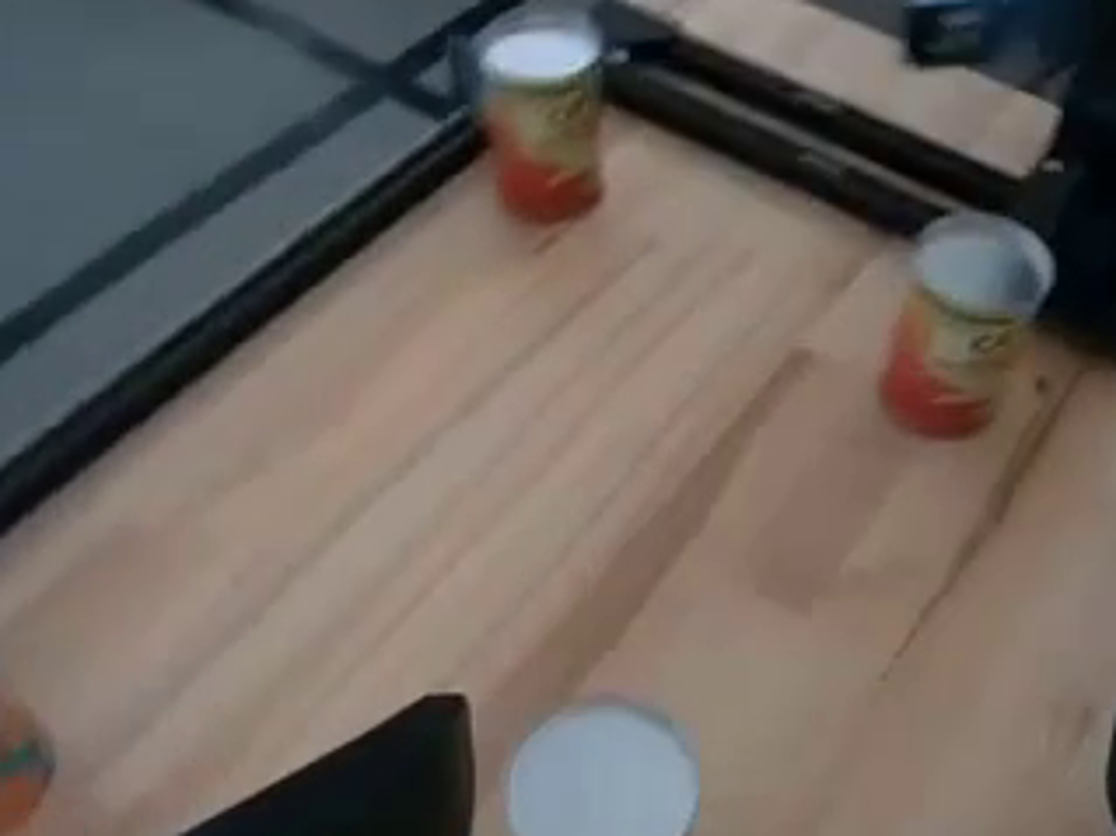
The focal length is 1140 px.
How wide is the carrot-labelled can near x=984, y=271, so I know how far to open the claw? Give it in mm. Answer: Roughly 59 mm.
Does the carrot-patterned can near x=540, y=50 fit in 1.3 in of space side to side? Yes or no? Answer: No.
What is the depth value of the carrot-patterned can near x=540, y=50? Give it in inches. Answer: Roughly 24.8 in.
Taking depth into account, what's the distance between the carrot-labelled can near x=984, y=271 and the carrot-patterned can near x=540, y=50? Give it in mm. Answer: Roughly 282 mm.
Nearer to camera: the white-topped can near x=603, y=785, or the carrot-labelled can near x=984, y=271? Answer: The white-topped can.
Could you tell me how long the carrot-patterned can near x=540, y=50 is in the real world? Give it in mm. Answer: Roughly 116 mm.
